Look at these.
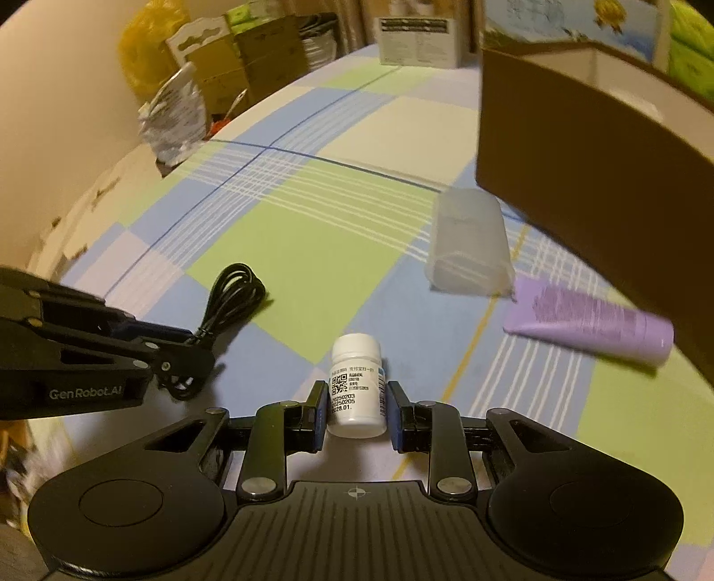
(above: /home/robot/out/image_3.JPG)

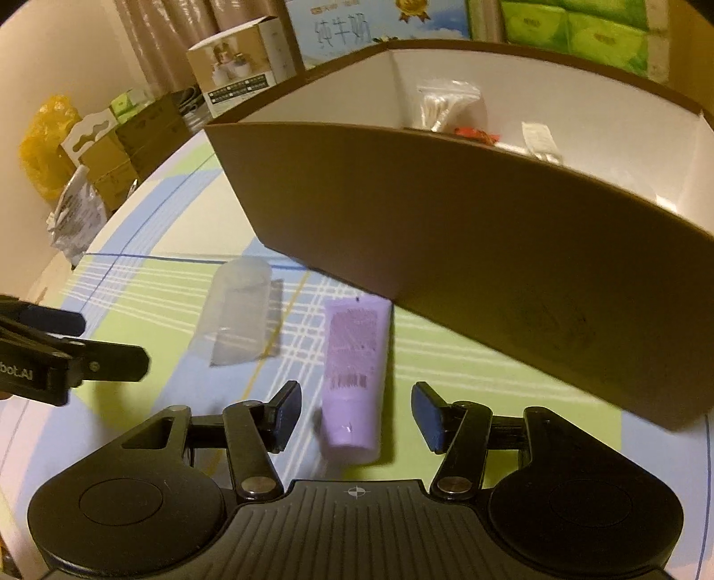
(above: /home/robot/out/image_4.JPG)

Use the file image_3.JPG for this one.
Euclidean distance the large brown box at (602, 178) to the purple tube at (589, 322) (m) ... 0.086
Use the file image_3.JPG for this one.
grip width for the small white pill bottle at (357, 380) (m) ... 0.023
